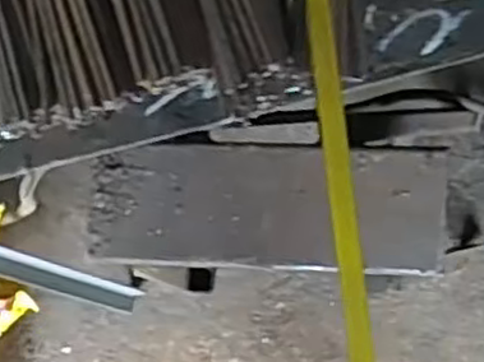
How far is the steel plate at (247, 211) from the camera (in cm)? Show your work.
Edges: (90, 204), (447, 213)
Physical span ~ 28.2 cm
Apparent span = sqrt((447 - 90)**2 + (213 - 204)**2) = 357 px
Focal length ~ 870 px
Depth = focal length * physical span / apparent span = 870 * 28.2 / 357 = 68.7 cm
